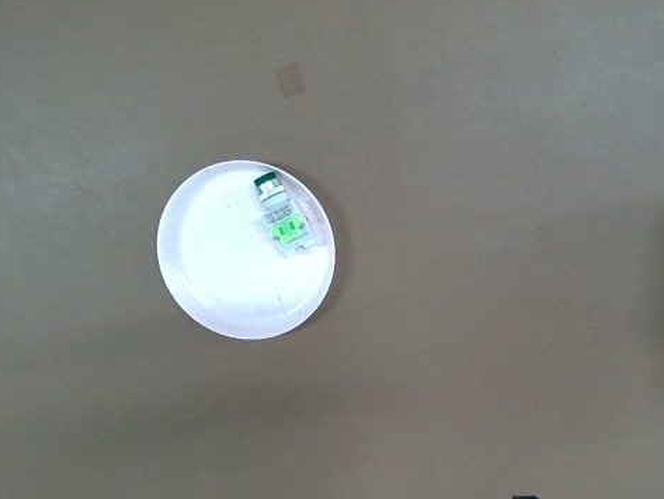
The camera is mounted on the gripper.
the plate width estimate (centimetres): 18.5
measured depth of the plate (centimetres): 57.9
